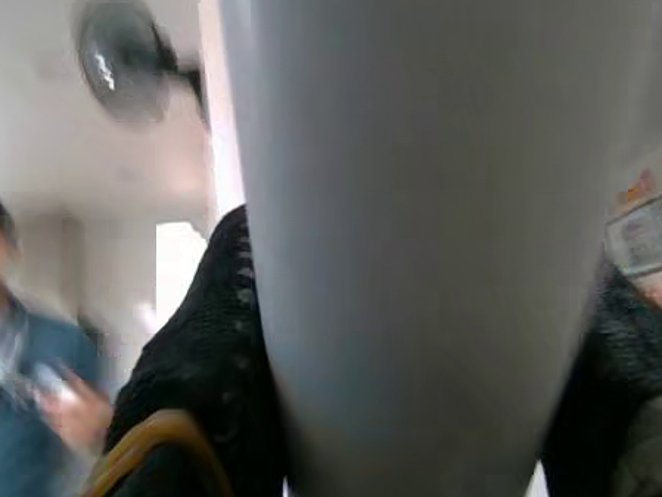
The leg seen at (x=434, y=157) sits 0.058 meters from the camera.
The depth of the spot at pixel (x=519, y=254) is 0.062 meters.
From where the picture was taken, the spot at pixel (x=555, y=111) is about 0.057 meters away.
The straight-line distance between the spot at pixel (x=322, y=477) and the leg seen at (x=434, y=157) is 0.036 meters.
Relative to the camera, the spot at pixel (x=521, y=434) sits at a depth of 0.061 meters.
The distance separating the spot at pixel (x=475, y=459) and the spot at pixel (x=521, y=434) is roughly 0.005 meters.
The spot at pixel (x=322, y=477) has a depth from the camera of 0.065 meters.
